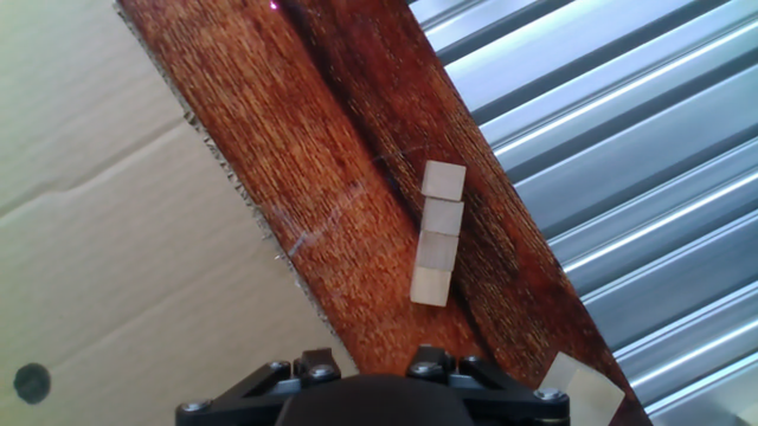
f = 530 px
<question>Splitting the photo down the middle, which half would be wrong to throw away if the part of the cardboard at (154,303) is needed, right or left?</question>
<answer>Left</answer>
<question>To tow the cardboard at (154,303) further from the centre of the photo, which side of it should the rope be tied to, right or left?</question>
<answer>Left</answer>
